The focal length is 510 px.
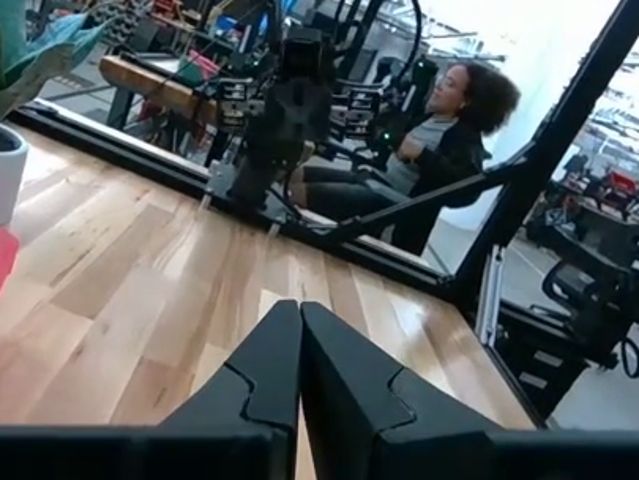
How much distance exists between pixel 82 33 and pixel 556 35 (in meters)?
4.795

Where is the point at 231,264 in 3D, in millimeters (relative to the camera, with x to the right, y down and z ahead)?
(-105, 29, 594)

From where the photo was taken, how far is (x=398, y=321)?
2.187 ft

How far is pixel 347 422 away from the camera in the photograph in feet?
0.228

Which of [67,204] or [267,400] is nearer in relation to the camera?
[267,400]

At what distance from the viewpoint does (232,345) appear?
1.467 feet

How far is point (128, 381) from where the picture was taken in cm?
34.5

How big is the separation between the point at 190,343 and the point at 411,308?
0.390 meters

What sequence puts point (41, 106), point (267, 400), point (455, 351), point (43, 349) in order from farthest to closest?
point (41, 106) > point (455, 351) > point (43, 349) > point (267, 400)

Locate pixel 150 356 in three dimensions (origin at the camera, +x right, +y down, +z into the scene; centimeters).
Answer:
(-13.0, 8.9, 38.0)

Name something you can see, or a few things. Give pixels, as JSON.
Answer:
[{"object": "seated person", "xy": [445, 138]}]

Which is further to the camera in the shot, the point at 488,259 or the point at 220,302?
the point at 488,259

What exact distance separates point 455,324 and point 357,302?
0.579 feet

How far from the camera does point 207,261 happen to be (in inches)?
22.60

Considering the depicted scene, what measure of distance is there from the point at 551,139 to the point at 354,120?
293mm

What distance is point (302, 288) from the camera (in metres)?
0.631

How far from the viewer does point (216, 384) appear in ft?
0.221

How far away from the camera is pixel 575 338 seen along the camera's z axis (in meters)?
0.880
